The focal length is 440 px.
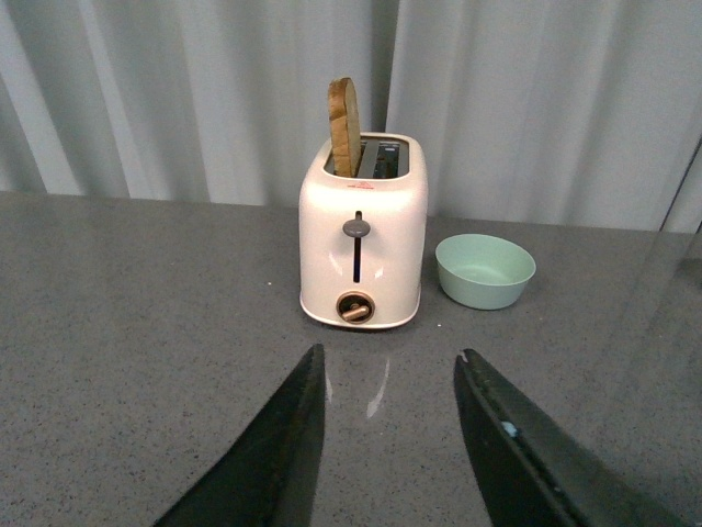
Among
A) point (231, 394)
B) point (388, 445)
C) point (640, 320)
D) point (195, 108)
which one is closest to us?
point (388, 445)

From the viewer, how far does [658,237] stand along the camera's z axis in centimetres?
70.2

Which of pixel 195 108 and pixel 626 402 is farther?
pixel 195 108

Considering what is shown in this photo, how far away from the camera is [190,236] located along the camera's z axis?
0.666 m

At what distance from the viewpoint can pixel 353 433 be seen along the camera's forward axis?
365 mm

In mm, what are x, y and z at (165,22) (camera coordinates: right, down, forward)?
(-266, -354, 622)

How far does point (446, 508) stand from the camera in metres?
0.310

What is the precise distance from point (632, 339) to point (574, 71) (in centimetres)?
37.9

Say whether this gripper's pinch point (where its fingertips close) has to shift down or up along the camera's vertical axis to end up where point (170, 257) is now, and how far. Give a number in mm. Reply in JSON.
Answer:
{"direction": "up", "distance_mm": 39}

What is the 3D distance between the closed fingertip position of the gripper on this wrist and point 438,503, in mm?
264

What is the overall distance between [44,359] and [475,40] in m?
0.644

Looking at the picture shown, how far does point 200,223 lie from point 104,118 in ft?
0.766

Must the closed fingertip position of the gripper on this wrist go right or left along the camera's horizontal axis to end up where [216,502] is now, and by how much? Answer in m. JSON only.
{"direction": "left", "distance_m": 0.027}

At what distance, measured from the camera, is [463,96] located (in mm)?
640

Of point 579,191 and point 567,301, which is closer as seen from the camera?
point 567,301

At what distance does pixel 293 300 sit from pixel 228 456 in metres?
0.463

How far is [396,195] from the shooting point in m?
0.397

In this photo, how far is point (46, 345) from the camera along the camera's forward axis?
0.450 metres

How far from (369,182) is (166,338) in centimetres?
26.8

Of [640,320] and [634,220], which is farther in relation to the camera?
[634,220]

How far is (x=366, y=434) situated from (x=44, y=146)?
0.730m

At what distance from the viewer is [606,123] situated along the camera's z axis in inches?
25.14

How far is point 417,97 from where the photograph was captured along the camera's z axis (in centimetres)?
63.2

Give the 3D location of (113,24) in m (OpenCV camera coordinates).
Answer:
(-0.335, -0.346, 0.612)

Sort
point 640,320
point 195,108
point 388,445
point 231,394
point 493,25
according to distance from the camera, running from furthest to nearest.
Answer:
point 195,108
point 493,25
point 640,320
point 231,394
point 388,445

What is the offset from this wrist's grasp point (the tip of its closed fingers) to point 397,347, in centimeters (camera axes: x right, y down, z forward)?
(4.0, 6.0, 35.6)

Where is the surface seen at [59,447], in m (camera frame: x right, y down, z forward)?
(-0.234, 0.143, 0.348)
